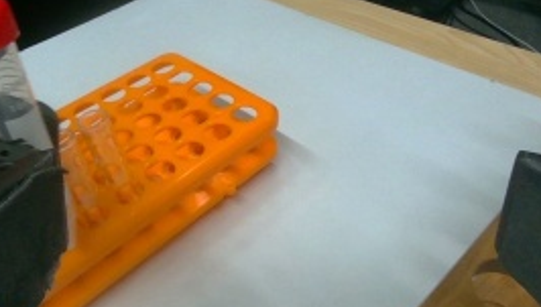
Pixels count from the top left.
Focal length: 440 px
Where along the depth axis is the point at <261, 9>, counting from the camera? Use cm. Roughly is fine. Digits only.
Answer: 50
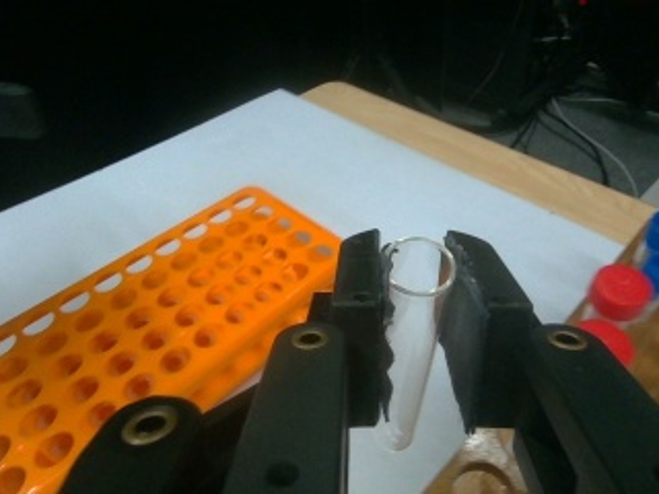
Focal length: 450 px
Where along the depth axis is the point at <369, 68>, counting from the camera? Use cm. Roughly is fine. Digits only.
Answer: 158
